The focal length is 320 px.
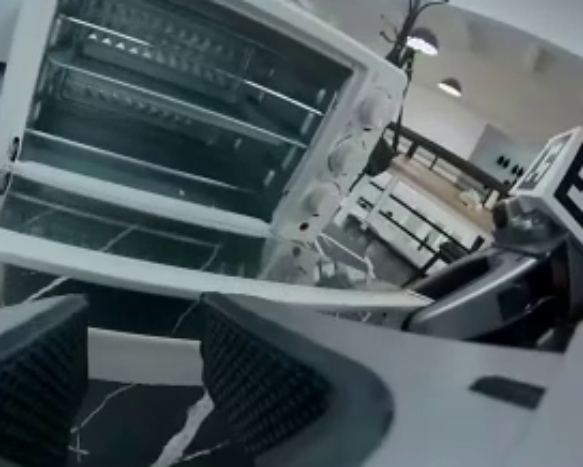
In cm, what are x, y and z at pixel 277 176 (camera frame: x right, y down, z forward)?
(-1.6, -7.3, 43.4)

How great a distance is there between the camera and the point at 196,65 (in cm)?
43.0

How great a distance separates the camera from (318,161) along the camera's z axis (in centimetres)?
39.5

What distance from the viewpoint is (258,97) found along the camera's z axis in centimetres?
48.4

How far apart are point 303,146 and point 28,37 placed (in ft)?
1.015

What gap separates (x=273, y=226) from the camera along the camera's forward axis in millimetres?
431

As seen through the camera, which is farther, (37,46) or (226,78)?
(226,78)

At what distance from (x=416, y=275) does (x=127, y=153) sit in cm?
272.9

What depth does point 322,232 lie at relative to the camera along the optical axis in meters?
0.609

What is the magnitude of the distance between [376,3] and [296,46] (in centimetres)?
361.2

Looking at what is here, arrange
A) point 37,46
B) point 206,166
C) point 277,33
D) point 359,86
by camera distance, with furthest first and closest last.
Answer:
point 206,166
point 359,86
point 277,33
point 37,46

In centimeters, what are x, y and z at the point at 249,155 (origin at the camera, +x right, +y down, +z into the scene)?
(-5.7, -11.3, 47.4)

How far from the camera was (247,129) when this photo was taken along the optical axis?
34.5cm

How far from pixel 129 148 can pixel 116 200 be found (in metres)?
0.102

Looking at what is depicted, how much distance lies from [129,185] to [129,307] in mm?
150

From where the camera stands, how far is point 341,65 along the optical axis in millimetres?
342

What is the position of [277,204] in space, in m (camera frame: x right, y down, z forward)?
(-0.017, -0.036, 0.426)

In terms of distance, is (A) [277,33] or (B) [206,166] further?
(B) [206,166]

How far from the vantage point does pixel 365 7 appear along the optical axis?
329.2 centimetres

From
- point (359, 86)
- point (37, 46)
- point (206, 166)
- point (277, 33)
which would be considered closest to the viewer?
point (37, 46)

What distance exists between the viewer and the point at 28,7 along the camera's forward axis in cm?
14.6

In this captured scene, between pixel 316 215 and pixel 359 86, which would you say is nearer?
pixel 359 86

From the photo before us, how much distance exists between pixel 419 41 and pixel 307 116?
14.279ft
